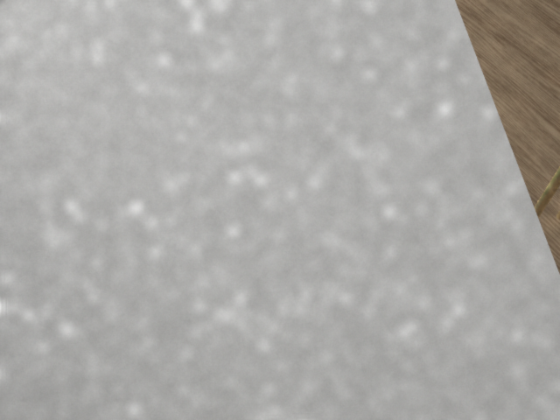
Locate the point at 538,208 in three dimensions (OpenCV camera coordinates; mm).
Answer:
(242, -1, 569)

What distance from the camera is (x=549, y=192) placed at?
0.55m

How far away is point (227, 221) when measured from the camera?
131 millimetres

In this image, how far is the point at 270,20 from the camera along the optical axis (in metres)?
0.17

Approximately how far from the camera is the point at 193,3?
0.556ft

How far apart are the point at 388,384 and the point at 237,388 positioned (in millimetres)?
28

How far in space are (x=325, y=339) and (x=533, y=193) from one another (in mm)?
676

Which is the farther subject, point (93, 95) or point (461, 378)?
point (93, 95)

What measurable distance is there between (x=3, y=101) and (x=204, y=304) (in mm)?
76

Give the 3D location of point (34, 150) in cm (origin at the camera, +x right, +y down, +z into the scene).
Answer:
(-5.7, -1.4, 14.2)

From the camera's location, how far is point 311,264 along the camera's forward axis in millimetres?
125

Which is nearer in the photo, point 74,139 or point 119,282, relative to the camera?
point 119,282

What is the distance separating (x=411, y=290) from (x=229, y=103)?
0.06m

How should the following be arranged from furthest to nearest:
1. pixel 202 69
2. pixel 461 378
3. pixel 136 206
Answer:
1. pixel 202 69
2. pixel 136 206
3. pixel 461 378

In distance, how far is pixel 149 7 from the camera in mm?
169

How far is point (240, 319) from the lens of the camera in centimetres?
11.9

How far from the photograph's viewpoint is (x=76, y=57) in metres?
0.16

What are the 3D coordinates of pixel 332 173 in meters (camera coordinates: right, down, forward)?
(0.012, -0.008, 0.137)

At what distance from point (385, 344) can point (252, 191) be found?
44 millimetres

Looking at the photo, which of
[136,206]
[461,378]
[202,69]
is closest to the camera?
[461,378]

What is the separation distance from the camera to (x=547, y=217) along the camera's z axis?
705mm

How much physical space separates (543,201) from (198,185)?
0.50 metres
